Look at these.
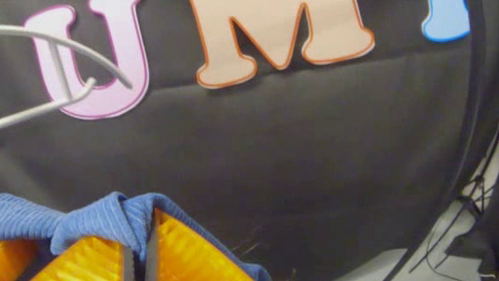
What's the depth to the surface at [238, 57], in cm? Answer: 52.3
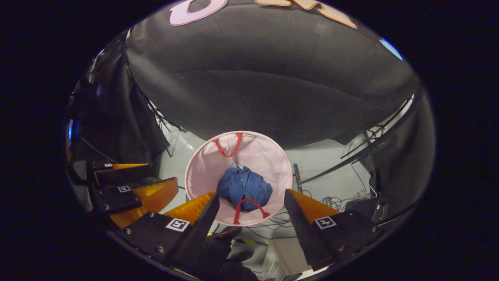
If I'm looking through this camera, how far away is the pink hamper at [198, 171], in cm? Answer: 42.4
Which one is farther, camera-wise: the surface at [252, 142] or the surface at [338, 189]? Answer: surface at [338, 189]
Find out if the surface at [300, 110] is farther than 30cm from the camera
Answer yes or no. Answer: Yes
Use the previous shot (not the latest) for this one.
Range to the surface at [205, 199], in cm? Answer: 65.3
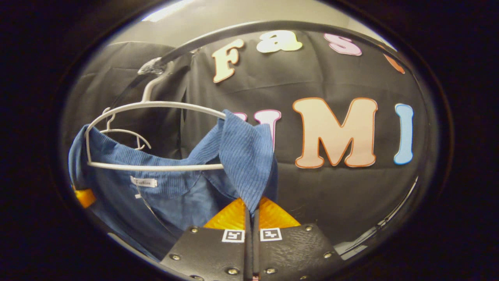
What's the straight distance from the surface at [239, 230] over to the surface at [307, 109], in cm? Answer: 46.9
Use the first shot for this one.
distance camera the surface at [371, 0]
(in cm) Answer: 46.7
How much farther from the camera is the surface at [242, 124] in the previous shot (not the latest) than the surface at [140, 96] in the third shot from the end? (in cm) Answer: 9.3
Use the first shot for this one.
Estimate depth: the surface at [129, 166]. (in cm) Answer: 61.8
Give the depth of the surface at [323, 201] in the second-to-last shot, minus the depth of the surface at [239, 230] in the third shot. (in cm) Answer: 57.8
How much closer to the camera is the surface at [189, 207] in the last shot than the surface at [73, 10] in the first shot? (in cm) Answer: 33.8
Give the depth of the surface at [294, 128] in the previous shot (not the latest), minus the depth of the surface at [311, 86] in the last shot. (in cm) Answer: 20.3
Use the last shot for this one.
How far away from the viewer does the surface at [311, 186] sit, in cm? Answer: 42.6
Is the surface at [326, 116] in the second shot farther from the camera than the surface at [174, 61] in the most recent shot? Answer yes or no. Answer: No
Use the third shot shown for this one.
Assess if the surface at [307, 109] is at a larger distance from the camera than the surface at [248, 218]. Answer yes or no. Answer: Yes
